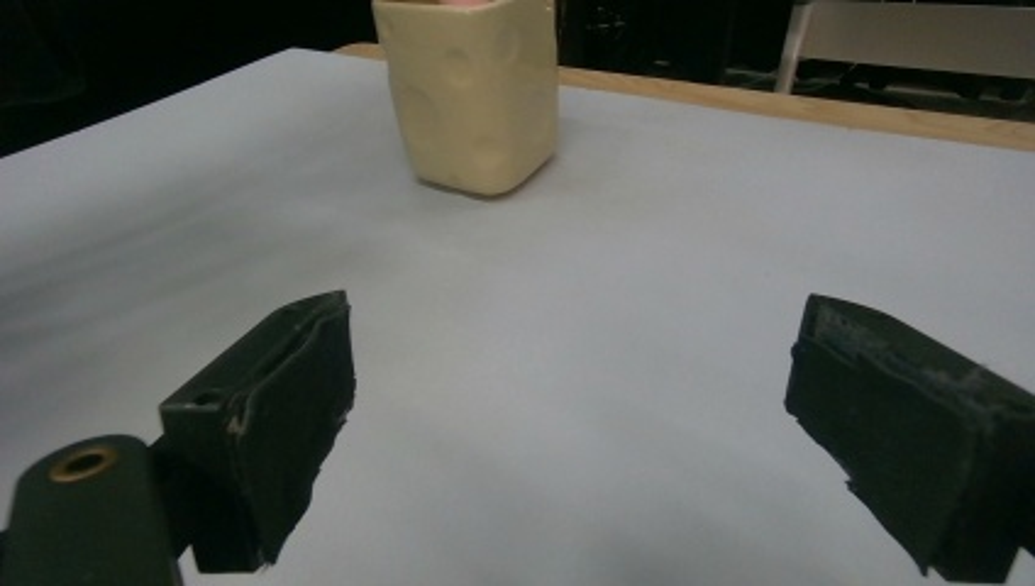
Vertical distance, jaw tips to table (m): 0.091
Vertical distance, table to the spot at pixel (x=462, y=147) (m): 0.037
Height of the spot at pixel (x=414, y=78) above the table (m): 0.074
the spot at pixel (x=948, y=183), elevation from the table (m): 0.000
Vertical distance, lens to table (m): 0.171
